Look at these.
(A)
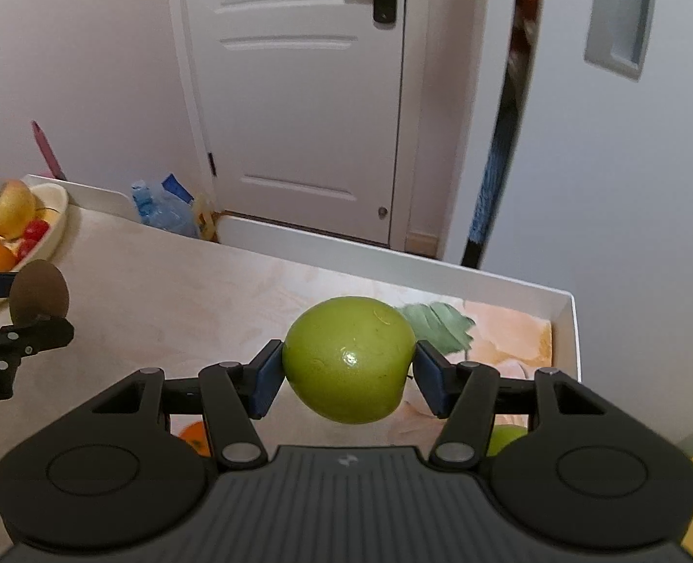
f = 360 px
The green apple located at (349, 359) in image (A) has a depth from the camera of 117 millimeters.
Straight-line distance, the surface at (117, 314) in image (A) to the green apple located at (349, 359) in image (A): 226 millimeters.
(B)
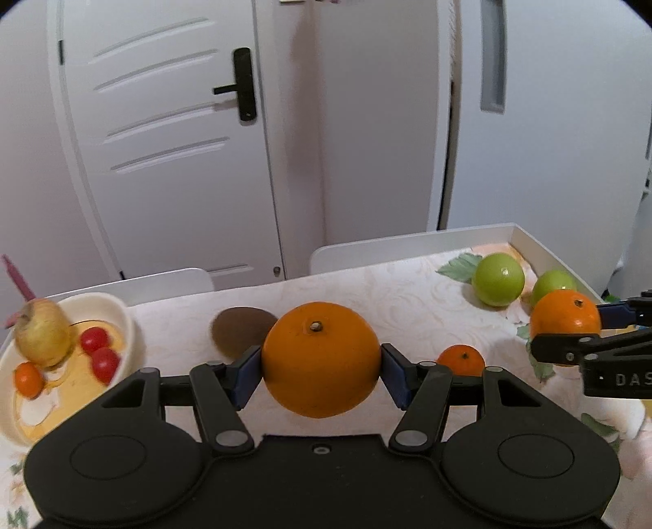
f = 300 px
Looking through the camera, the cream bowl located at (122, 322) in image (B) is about 249 millimeters away.
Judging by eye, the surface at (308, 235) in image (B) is 1283 millimeters from the camera.
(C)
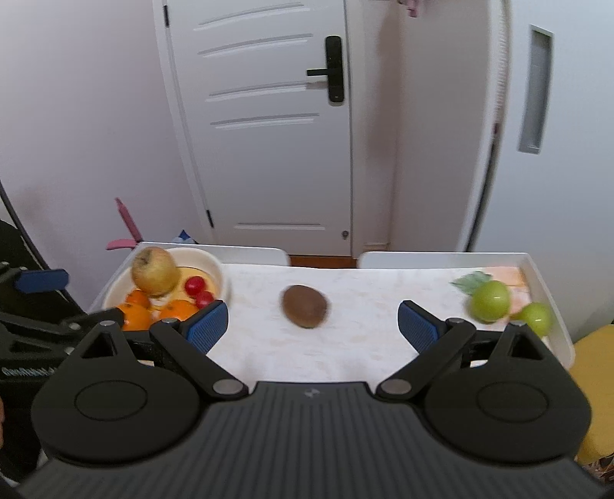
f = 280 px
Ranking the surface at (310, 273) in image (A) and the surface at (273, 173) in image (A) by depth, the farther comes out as the surface at (273, 173) in image (A).
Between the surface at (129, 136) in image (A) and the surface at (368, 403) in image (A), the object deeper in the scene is the surface at (129, 136) in image (A).
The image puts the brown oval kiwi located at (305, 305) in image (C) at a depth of 337 millimeters.
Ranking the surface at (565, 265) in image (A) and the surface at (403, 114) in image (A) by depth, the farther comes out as the surface at (403, 114) in image (A).
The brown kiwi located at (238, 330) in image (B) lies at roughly 231 millimeters from the camera.
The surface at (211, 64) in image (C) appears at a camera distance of 1011 millimeters.
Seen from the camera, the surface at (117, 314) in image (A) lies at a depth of 248 millimeters.
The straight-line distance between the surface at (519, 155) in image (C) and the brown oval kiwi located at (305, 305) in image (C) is 389 millimeters.
